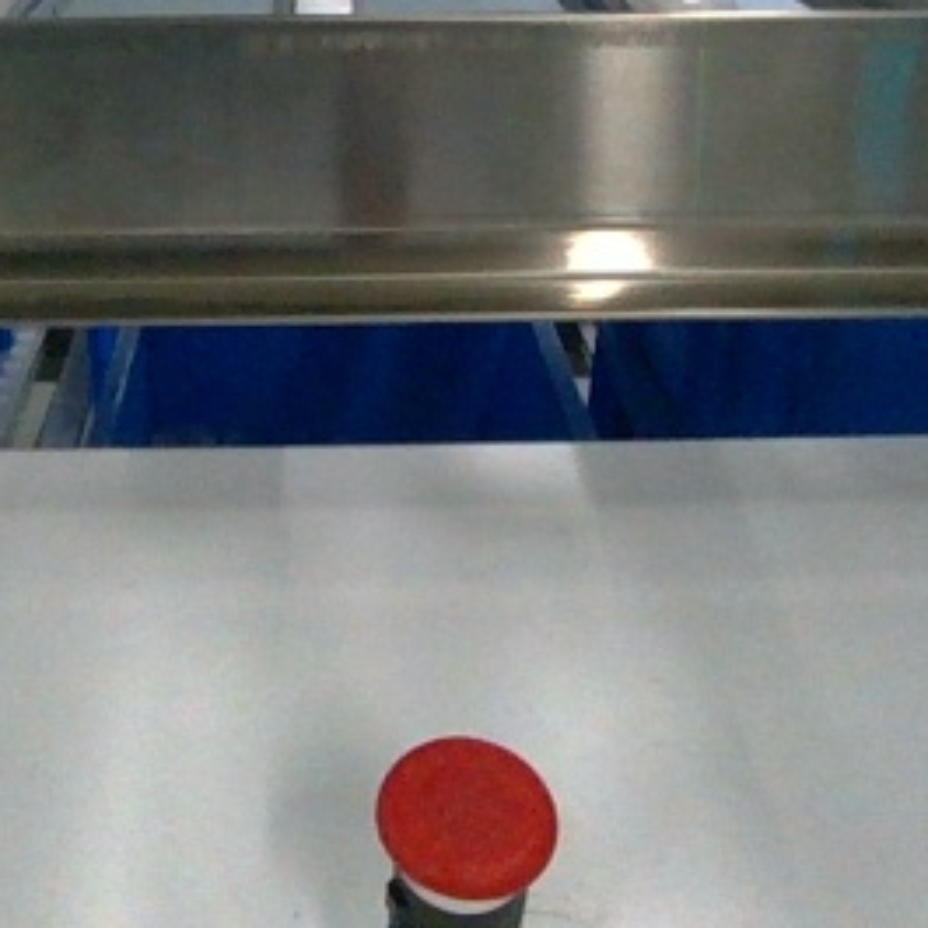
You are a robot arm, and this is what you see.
Question: would the red button at column 471, row 821 be more than 5 cm across
Return a boolean.
Answer: False

